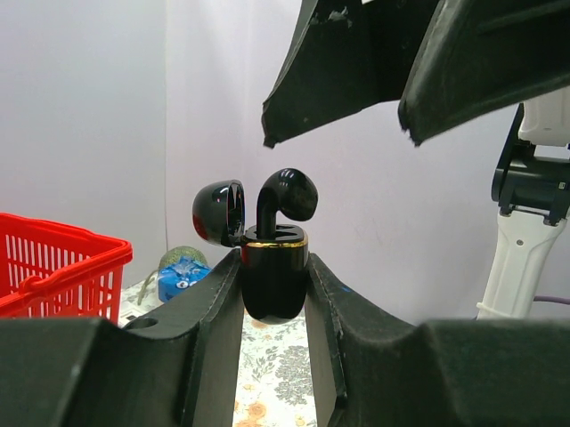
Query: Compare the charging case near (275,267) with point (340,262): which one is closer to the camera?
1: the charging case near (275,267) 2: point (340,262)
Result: 1
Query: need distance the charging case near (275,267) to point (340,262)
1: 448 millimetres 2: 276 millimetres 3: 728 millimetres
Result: 3
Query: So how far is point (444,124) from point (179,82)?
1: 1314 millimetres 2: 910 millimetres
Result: 2
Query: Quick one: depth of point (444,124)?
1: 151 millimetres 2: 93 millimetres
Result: 2
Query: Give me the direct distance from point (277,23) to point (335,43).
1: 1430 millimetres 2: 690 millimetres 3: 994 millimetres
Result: 2
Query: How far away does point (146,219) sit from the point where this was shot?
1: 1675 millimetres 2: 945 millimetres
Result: 2
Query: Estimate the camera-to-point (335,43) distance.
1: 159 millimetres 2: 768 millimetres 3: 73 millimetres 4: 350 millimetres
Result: 1
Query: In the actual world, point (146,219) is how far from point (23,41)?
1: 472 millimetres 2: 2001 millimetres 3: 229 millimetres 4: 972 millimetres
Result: 1
